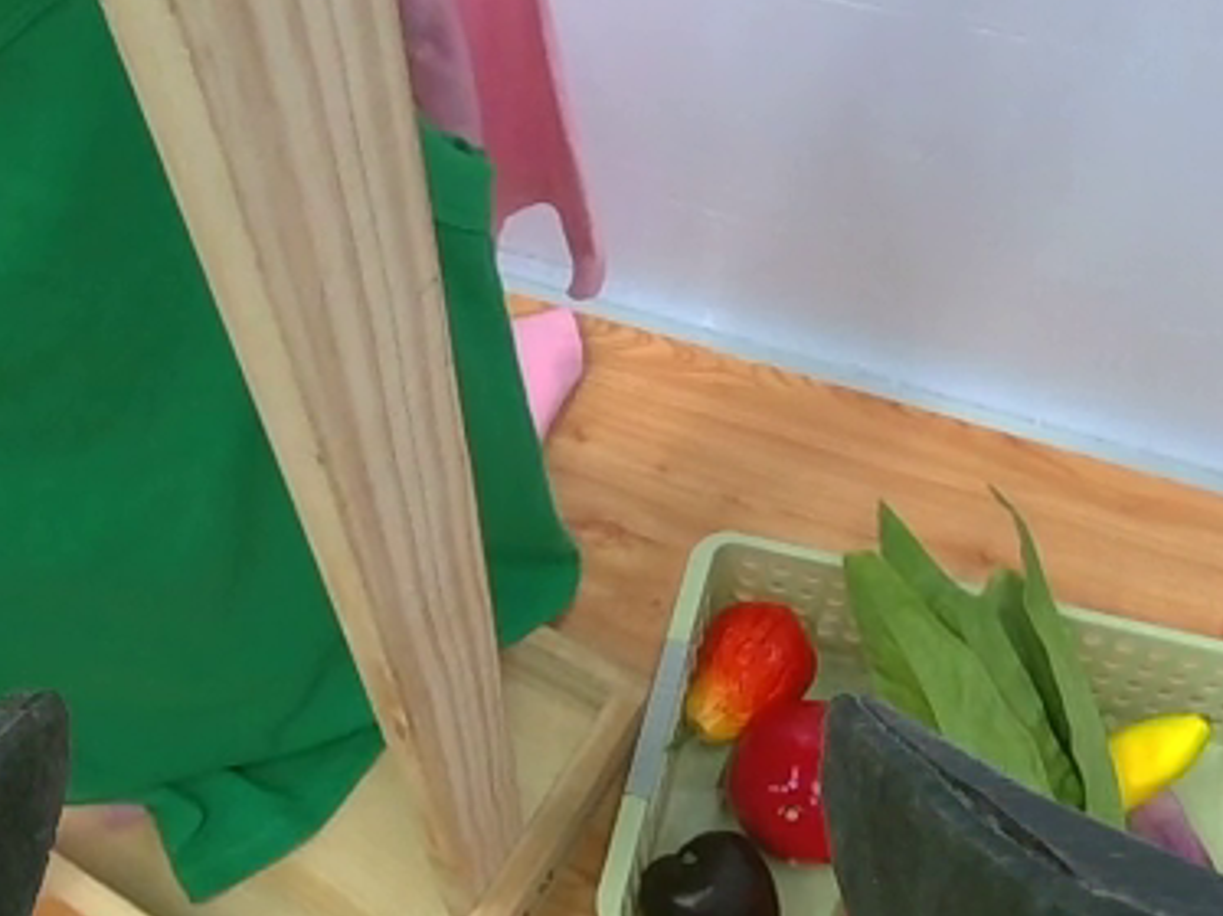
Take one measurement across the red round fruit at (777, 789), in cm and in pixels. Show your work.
Real size ≈ 6.8 cm
Edges: (775, 708), (779, 855)
Size in pixels = √((779 − 775)² + (855 − 708)²) = 147 px
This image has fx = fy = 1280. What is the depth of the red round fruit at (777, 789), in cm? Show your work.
Depth = focal length × real size / size in pixels = 1280 × 6.8 / 147 = 59.2 cm
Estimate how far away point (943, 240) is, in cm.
69.0
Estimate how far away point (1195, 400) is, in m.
0.710
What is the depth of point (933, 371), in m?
0.768
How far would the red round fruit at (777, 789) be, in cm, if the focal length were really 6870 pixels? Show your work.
Depth = focal length × real size / size in pixels = 6870 × 6.8 / 147 = 317.8 cm
